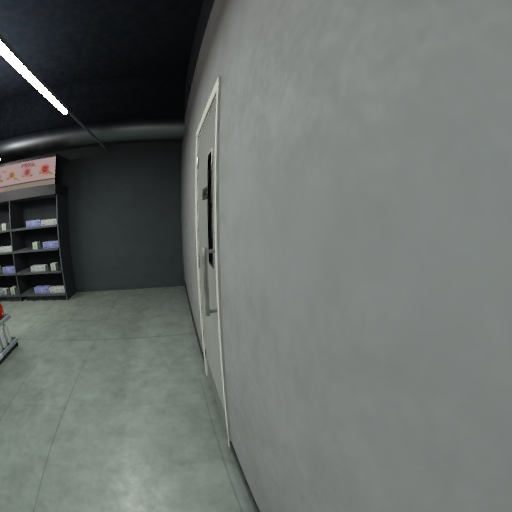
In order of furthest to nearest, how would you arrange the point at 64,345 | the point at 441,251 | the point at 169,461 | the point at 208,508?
the point at 64,345
the point at 169,461
the point at 208,508
the point at 441,251

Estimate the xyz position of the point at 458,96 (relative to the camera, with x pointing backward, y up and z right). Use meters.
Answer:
(-0.122, 0.123, 0.156)

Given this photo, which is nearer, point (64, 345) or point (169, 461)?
point (169, 461)

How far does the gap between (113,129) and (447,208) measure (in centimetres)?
459.2

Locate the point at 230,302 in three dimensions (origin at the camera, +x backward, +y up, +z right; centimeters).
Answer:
(-91.5, -17.1, -9.4)

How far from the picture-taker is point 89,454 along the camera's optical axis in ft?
3.325

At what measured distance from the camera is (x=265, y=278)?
55.4 cm

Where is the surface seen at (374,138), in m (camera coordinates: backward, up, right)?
(-0.222, 0.121, 0.122)

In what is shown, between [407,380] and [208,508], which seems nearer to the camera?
[407,380]

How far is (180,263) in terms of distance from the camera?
15.297 feet

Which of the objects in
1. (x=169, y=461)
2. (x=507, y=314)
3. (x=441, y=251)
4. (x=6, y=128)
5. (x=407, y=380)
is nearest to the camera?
(x=507, y=314)

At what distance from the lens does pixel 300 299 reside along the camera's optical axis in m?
0.405

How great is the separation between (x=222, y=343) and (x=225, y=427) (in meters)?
0.810

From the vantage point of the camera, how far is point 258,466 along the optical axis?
2.377 feet

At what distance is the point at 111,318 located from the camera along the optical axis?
10.181ft

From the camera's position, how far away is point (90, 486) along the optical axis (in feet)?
2.568

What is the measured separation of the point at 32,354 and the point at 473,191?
3.406 metres

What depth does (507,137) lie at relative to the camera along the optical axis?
0.095m

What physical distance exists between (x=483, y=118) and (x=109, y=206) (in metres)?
4.909

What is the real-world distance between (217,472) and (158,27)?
483.1cm

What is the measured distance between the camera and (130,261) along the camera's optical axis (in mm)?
4336

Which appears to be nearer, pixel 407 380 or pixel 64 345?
pixel 407 380

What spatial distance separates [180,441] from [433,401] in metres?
1.711
